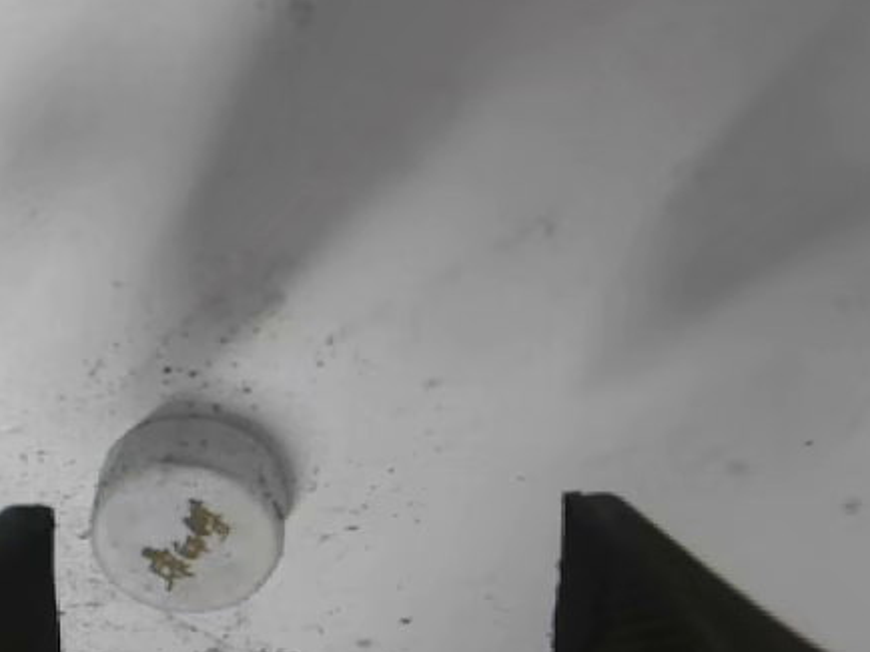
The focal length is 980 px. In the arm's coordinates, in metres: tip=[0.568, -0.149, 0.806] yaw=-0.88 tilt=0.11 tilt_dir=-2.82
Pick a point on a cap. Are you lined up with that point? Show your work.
Cap: pixel (191, 512)
Where the gripper would land: (316, 432)
Offset right in the picture ≈ -0.017 m
Offset up in the picture ≈ -0.005 m
Picture right, in the arm's axes = (cos(yaw), sin(yaw)) = (cos(-0.88), sin(-0.88)) = (0.637, -0.771)
Picture up, in the arm's axes = (-sin(yaw), cos(yaw)) = (0.771, 0.637)
Move = offset right × picture right + offset up × picture up = -0.017 × (0.637, -0.771) + (-0.005) × (0.771, 0.637) = (-0.015, 0.010) m
Target = tip + move = (0.568, -0.149) + (-0.015, 0.010) = (0.553, -0.139) m
Length of the move = √((-0.015)² + 0.010²) = 0.018 m
Lined up (within 0.02 m)? 0.018 < 0.02, so yes
